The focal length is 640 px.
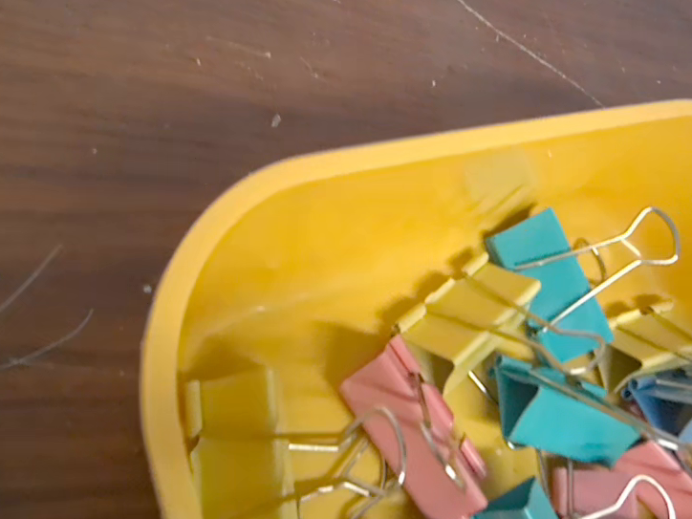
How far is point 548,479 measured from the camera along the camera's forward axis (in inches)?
8.90

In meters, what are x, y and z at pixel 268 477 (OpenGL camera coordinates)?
(-0.021, -0.055, -0.173)

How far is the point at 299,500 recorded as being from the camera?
0.184m

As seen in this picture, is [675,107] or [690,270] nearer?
[675,107]

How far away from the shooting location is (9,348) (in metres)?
0.166

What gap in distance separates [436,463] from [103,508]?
94 millimetres

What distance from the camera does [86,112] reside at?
194mm

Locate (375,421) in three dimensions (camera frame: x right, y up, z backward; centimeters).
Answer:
(0.9, -4.7, -20.0)

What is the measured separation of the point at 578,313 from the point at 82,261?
0.561ft

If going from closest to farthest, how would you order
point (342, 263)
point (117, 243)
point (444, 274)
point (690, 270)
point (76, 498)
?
point (76, 498) → point (117, 243) → point (342, 263) → point (444, 274) → point (690, 270)

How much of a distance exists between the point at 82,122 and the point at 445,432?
14.1 centimetres

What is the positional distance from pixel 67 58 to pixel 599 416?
0.672ft

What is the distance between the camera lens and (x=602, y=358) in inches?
9.58

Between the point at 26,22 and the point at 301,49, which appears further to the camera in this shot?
the point at 301,49

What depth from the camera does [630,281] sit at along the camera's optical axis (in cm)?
28.3

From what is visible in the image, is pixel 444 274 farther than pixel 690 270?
No

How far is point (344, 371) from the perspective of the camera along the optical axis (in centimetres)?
20.7

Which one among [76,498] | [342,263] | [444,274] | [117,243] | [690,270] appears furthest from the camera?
[690,270]

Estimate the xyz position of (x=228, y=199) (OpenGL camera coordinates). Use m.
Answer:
(-0.025, 0.012, -0.139)

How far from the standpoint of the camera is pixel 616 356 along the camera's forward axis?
9.65 inches

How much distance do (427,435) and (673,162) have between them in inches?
5.40

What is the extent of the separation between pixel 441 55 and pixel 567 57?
0.268ft

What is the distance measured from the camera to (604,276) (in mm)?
275
